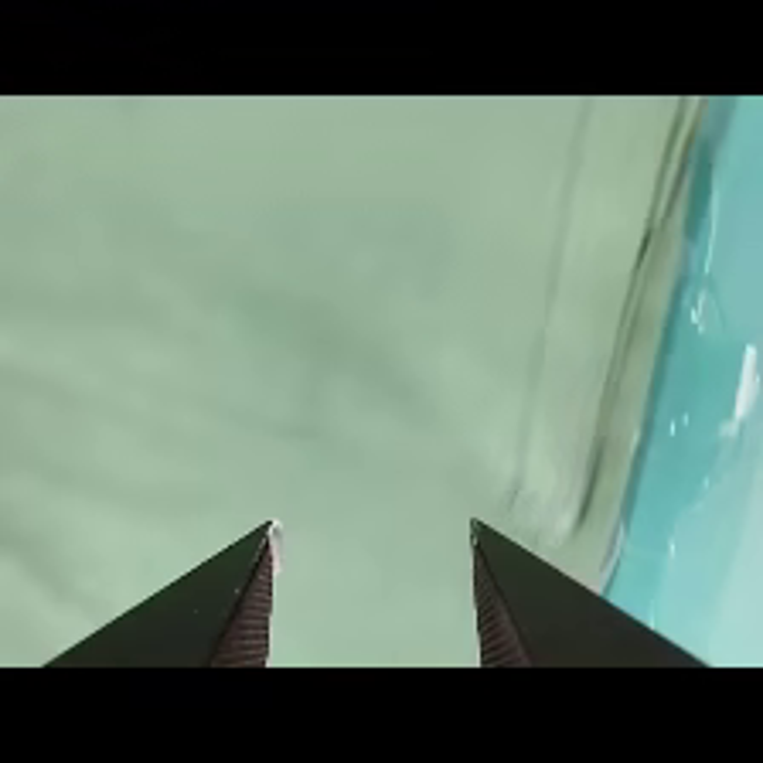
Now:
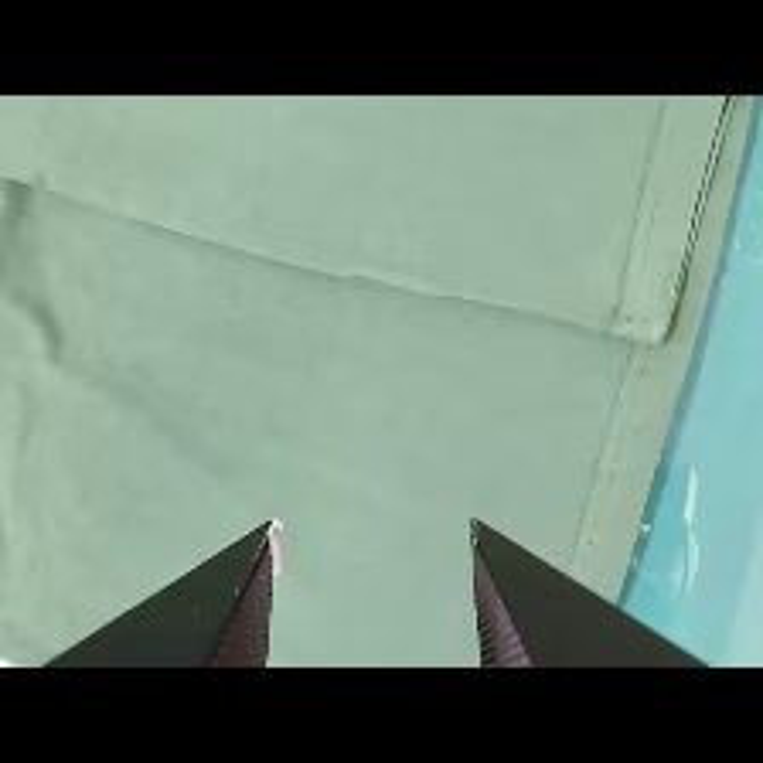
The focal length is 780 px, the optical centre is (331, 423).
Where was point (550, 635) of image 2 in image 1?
on the gripper
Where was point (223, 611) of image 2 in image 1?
on the gripper
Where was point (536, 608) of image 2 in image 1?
on the gripper
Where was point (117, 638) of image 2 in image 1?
on the gripper
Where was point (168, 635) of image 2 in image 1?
on the gripper
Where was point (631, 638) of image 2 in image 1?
on the gripper
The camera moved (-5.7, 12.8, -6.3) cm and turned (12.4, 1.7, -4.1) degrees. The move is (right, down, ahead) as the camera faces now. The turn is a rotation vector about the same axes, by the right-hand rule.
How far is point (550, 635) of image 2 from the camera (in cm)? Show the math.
In image 1: it moves with the camera, so can't triangulate
Depth by eye ≈ 11.4 cm
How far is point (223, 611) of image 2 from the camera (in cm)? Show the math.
In image 1: it moves with the camera, so can't triangulate
Depth by eye ≈ 12.7 cm
